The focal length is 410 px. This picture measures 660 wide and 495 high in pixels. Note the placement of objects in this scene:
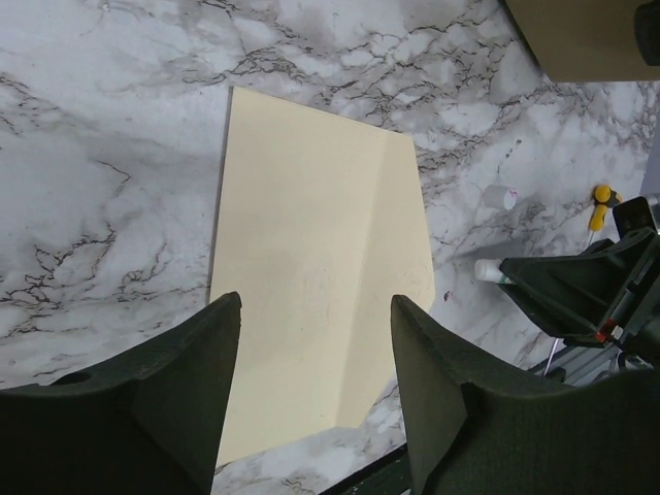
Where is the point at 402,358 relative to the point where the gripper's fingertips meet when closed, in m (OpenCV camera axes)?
(0.028, 0.013, -0.028)

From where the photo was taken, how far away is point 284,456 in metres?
0.28

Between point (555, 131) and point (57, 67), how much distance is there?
42.0 centimetres

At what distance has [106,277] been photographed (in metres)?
0.19

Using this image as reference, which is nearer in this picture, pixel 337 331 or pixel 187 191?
pixel 187 191

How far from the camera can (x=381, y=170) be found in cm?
27.5

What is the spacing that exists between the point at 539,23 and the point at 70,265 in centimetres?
34.6

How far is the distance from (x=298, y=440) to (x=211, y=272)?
0.490 ft

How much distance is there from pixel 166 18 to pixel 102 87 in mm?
42

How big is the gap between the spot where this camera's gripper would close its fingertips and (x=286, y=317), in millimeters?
111

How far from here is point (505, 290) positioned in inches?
13.54

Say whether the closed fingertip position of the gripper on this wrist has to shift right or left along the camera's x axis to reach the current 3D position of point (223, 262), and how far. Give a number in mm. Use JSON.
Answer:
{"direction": "left", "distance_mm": 53}

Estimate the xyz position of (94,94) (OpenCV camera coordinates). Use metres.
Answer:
(-0.100, -0.066, 0.167)

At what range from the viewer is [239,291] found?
0.758ft

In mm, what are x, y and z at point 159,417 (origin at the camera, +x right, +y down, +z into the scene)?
(-34, 32, 79)

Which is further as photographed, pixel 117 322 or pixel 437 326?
pixel 117 322

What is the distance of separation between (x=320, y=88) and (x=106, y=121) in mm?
114

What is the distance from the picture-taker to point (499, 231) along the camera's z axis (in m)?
0.39

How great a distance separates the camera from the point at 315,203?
0.815ft

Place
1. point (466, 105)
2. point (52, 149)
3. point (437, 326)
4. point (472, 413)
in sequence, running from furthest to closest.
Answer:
point (466, 105) → point (52, 149) → point (437, 326) → point (472, 413)

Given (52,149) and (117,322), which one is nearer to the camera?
(52,149)

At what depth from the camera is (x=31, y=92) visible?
0.508 ft

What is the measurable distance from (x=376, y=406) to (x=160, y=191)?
24.5cm

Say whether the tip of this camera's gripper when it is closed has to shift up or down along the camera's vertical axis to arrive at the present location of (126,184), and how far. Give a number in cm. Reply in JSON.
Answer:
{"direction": "up", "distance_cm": 5.0}

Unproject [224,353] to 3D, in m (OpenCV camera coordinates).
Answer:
(-0.034, 0.031, 0.125)

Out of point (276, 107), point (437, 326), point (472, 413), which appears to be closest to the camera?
point (472, 413)

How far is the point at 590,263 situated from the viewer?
0.32m
